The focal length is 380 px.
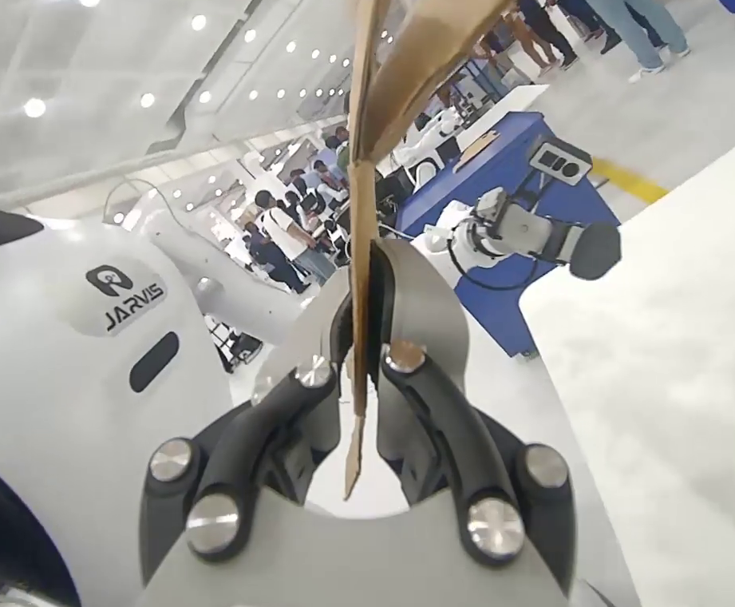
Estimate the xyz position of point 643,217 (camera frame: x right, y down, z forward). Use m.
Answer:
(0.507, -0.156, 0.698)

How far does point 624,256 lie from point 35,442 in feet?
2.628

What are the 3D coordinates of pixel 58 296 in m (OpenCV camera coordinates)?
(-0.228, -0.004, 0.265)

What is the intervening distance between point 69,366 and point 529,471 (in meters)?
0.297

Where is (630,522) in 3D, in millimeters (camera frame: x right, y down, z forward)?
(257, 213, 390)

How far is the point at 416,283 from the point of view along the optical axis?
0.107 metres

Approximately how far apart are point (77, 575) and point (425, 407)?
324mm

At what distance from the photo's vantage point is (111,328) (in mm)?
279

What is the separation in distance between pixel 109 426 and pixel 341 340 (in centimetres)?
25.6

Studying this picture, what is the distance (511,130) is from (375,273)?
1.420 m

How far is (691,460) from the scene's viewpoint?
388 millimetres

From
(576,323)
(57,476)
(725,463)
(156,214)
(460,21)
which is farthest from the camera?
(576,323)

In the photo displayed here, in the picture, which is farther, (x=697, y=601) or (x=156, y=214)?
(x=156, y=214)

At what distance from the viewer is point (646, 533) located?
1.227ft

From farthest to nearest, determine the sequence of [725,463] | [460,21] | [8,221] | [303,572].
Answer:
[725,463] > [8,221] > [460,21] > [303,572]

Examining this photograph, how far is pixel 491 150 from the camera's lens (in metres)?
1.315

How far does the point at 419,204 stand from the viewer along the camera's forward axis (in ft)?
5.022

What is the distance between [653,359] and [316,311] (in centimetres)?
53.9

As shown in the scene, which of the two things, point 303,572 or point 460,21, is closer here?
point 303,572

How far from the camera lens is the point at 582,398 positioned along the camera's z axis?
0.523 m

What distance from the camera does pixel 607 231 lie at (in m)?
0.378

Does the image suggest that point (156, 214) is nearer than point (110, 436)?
No

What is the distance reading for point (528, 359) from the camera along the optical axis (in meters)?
1.594
